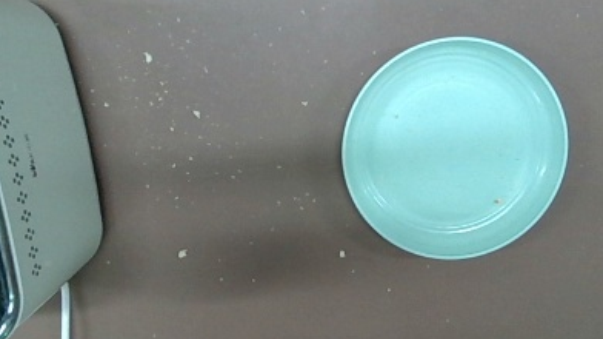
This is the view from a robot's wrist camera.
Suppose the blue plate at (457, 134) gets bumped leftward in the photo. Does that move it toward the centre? yes
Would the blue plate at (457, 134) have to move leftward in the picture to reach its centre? yes
